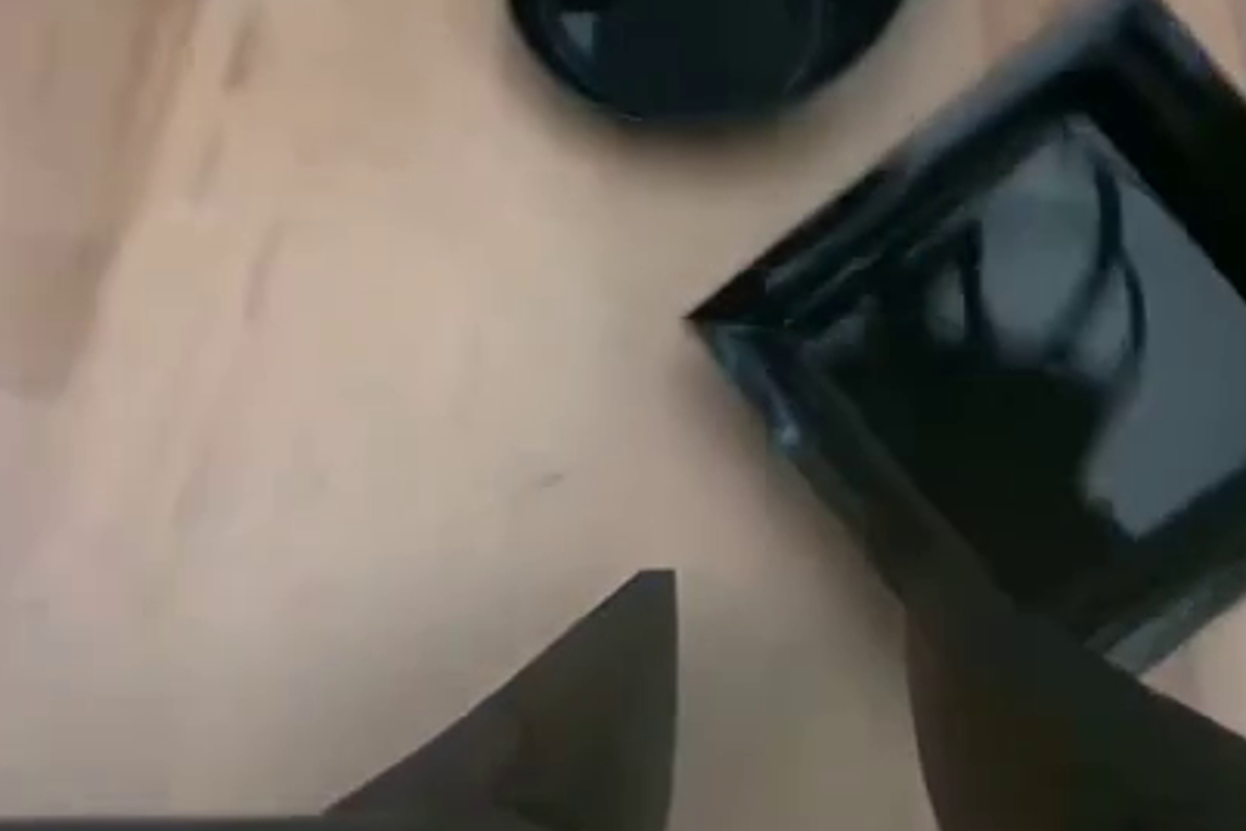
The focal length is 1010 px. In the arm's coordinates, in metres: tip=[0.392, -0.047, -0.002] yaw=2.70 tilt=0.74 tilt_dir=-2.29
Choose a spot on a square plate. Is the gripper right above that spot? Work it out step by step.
Square plate: pixel (1092, 367)
Where the gripper would land: (775, 625)
Gap right in the image ≈ 0.031 m
Gap up in the image ≈ 0.027 m
Image right, in the arm's axes = (cos(yaw), sin(yaw)) = (cos(2.70), sin(2.70)) = (-0.904, 0.427)
Image up, in the arm's axes = (-sin(yaw), cos(yaw)) = (-0.427, -0.904)
Move = gap right * image right + gap up * image up = 0.031 * (-0.904, 0.427) + 0.027 * (-0.427, -0.904) = (-0.040, -0.011) m
Target = tip + move = (0.392, -0.047) + (-0.040, -0.011) = (0.352, -0.058) m
Length of the move = sqrt((-0.040)^2 + (-0.011)^2) = 0.041 m
Lined up (within 0.02 m)? 0.041 >= 0.02, so no
